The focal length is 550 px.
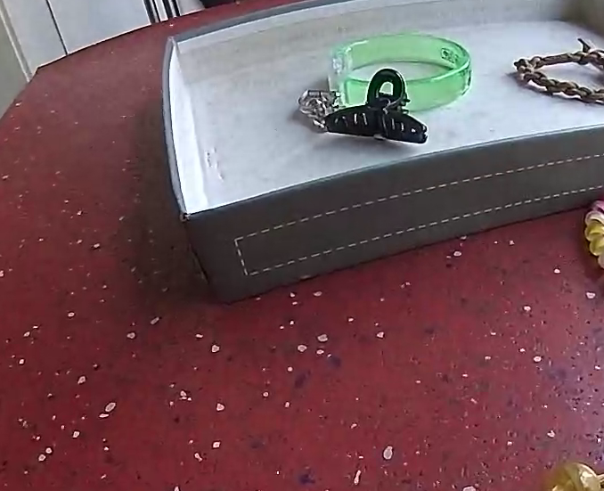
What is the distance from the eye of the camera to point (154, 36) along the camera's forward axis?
1.491 ft

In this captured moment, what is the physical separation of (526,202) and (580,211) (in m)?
0.026

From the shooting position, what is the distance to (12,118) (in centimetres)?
39.2

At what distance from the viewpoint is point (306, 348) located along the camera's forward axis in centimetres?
15.7

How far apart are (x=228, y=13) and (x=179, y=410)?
0.402 meters

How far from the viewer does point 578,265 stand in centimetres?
16.4

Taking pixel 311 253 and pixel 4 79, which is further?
pixel 4 79

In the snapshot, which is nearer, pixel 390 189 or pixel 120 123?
pixel 390 189

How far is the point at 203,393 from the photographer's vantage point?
0.152 m

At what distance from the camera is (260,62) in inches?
13.01

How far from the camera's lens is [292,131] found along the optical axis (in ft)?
0.828

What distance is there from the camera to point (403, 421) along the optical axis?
0.434 ft

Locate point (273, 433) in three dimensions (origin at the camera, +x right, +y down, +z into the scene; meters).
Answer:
(-0.008, 0.049, 0.137)

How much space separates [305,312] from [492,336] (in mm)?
57

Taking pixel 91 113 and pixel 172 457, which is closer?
pixel 172 457

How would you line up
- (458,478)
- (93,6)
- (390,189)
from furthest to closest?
1. (93,6)
2. (390,189)
3. (458,478)

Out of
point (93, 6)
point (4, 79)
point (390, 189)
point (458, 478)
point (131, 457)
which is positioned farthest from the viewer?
point (93, 6)

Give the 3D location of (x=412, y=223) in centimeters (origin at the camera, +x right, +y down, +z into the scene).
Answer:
(3.4, -0.8, 17.1)

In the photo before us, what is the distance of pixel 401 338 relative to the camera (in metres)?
0.153

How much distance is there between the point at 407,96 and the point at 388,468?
17.0 centimetres

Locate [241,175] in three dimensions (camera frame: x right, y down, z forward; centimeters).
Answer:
(-2.5, -3.0, 23.2)

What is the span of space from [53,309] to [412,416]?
143mm
